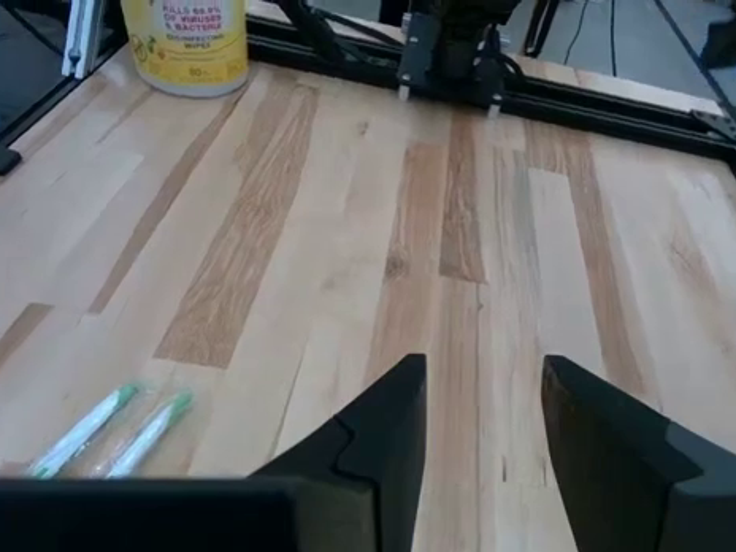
Tell me the along-axis distance from the gripper's tips to the plastic-wrapped toothbrush at (46, 467). Answer in centimetres.
Projected onto the approach axis, the distance from the fingertips to the plastic-wrapped toothbrush at (46, 467) comes to 12 centimetres.
How much do the fingers need to go left or right to get in line with the plastic-wrapped toothbrush at (46, 467)? Answer in centimetres.
The arm's lateral step to align the jaws with the plastic-wrapped toothbrush at (46, 467) is 22 centimetres left.
